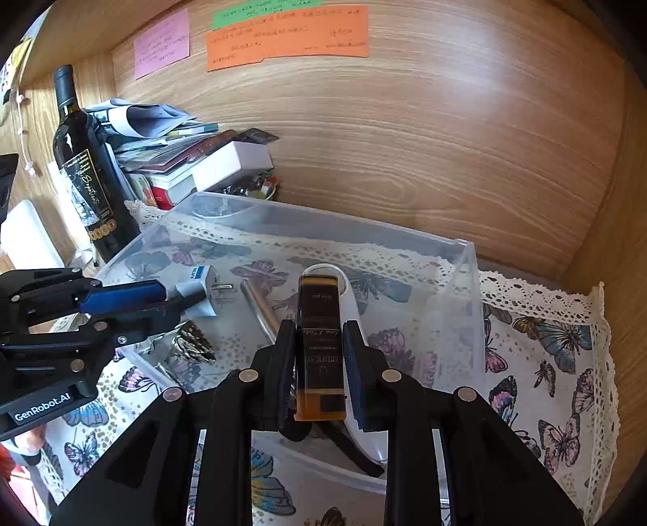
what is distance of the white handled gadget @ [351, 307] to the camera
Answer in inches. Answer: 6.7 inches
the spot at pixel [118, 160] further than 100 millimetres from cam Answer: yes
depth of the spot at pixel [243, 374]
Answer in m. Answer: 0.076 metres
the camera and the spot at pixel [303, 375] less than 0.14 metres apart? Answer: yes
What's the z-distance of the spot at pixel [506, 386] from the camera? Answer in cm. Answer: 14.0 centimetres
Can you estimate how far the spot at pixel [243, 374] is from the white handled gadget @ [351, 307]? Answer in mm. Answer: 107 millimetres
